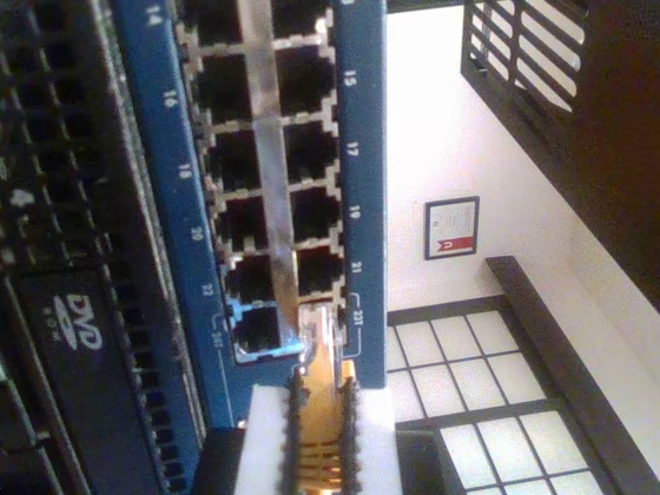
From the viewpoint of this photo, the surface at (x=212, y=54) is 0.121 m away.
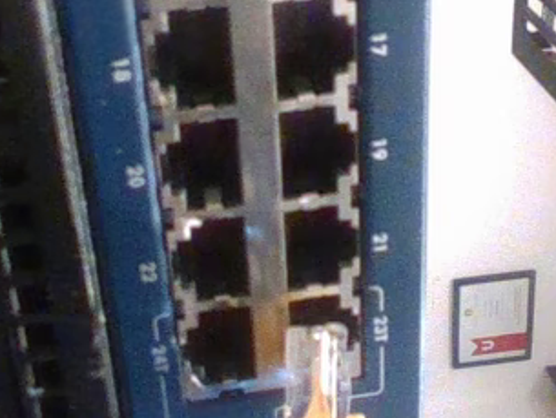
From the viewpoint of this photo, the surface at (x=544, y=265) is 4.526 m away.
